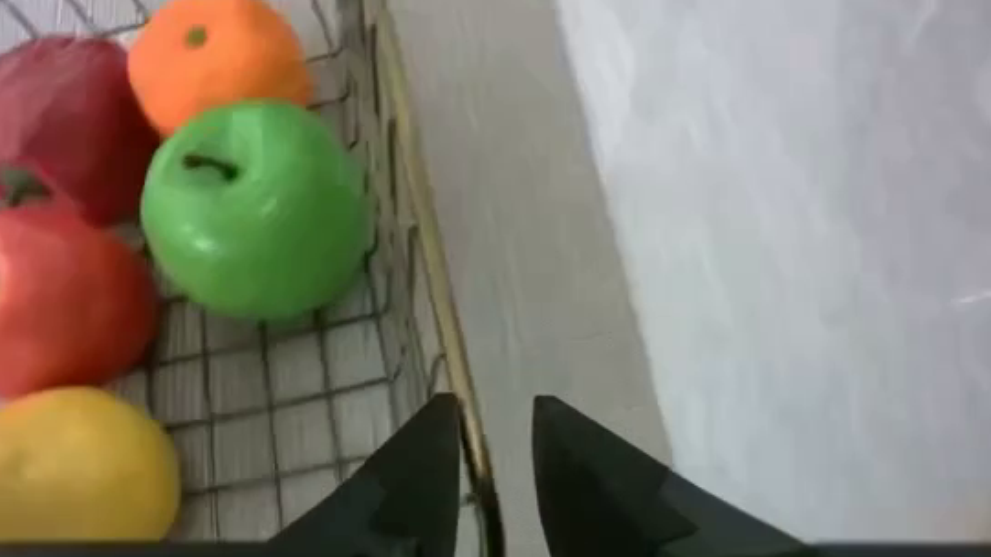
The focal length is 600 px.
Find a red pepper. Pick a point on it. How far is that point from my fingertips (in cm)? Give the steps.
Where the fingertips would meet: pixel (497, 419), depth ≈ 11.0 cm
Red pepper: pixel (44, 107), depth ≈ 20.9 cm
Forward = object depth − fingertip depth = 20.9 − 11.0 = 9.9 cm
Right of the fingertips ≈ -15.1 cm
Down from the fingertips ≈ -9.3 cm
Straight-line distance = √(forward² + right² + down²) = √(9.9² + (-15.1)² + (-9.3)²) = 20.3 cm
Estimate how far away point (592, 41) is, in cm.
28.5
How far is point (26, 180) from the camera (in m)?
0.215
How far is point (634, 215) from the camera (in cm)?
25.8
